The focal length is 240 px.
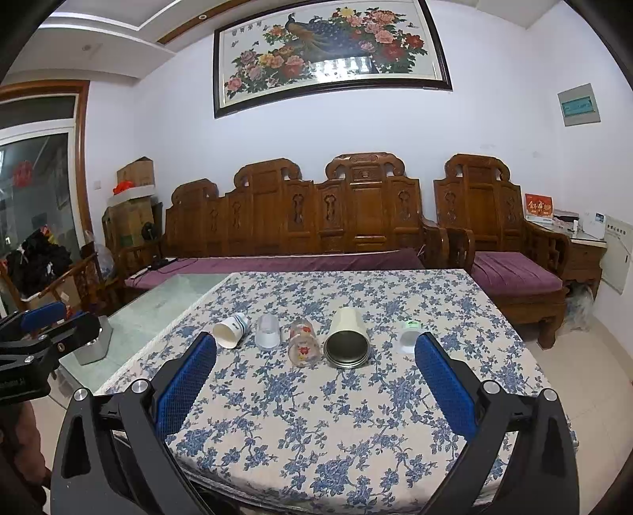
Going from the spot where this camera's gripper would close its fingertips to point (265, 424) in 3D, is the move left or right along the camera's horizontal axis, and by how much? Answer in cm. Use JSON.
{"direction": "left", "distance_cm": 8.4}

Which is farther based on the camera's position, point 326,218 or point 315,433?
point 326,218

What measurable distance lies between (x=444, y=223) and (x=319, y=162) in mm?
939

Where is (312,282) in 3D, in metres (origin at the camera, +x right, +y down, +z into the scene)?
(-0.009, 0.057, 0.898)

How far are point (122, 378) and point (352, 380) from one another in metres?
0.55

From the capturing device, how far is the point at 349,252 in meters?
1.58

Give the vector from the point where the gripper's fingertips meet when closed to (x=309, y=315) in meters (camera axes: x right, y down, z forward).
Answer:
(-0.015, 0.098, 0.550)

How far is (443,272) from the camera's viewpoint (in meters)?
0.85

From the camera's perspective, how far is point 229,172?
1741 millimetres

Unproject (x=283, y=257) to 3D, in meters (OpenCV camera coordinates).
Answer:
(-0.208, -0.065, 1.610)

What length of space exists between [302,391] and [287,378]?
0.05 m

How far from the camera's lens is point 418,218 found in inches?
57.25

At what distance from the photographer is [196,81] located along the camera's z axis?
4.997 feet

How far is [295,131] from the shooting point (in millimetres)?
1539

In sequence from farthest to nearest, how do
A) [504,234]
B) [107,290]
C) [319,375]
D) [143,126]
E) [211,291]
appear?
[143,126] > [107,290] > [504,234] > [211,291] > [319,375]

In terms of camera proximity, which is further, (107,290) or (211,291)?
(107,290)

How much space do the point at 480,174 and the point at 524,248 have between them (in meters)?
0.60

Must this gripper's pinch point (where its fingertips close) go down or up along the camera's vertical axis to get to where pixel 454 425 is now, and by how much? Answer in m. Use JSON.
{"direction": "down", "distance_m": 0.022}

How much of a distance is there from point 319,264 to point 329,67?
1.42 meters

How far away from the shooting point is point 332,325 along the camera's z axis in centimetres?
49.9

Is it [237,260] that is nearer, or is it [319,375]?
[319,375]

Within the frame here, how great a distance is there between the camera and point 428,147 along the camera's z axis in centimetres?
136.6

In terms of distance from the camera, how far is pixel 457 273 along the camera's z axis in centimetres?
82.1

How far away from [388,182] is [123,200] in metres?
2.16

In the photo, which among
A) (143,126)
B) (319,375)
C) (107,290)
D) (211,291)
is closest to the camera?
(319,375)

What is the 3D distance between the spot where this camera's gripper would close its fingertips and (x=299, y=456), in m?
0.28

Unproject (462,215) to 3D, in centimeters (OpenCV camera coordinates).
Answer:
(97.8, -34.1, 138.1)
